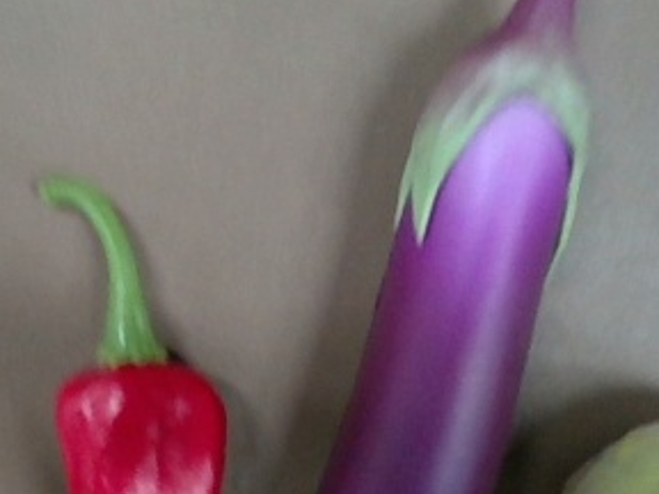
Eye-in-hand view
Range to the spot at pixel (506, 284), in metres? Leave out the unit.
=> 0.198
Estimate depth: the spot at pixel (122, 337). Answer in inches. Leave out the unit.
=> 8.3
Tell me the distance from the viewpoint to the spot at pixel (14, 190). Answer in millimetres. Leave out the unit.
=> 219
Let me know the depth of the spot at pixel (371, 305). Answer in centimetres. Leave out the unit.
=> 23.5
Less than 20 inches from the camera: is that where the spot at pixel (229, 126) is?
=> Yes
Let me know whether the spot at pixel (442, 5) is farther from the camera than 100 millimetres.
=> Yes
